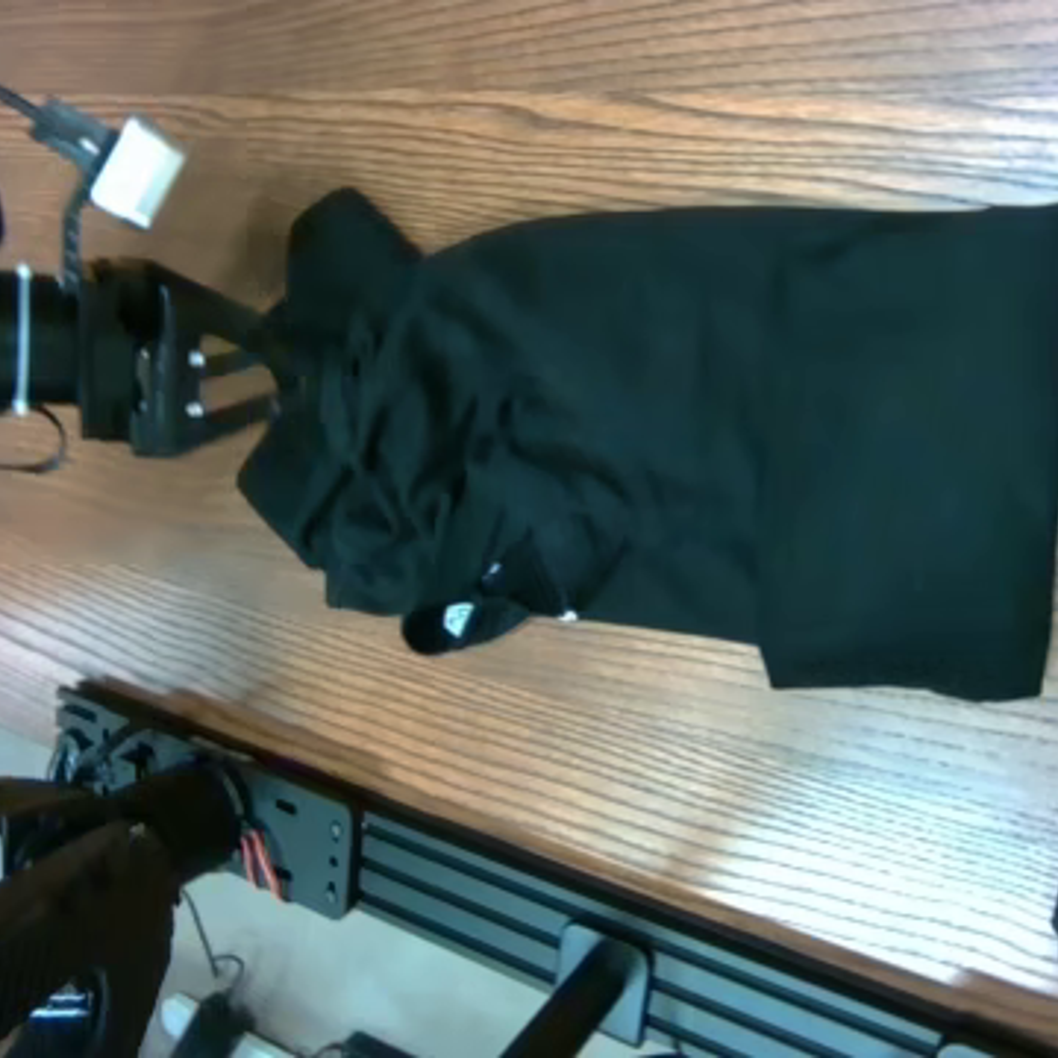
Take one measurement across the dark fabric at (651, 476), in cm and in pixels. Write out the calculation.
True size ≈ 18.1 cm
Edge pixels: (647, 623), (660, 212)
Size in the image = √((660 - 647)² + (623 - 212)²) = 411 px
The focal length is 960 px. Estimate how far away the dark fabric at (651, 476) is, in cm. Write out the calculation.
Depth = focal length × true size / size in the image = 960 × 18.1 / 411 = 42.3 cm
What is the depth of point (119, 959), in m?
0.086
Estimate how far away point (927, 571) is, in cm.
36.3
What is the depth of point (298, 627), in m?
0.542
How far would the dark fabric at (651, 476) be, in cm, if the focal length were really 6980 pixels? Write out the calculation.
Depth = focal length × true size / size in the image = 6980 × 18.1 / 411 = 307.4 cm
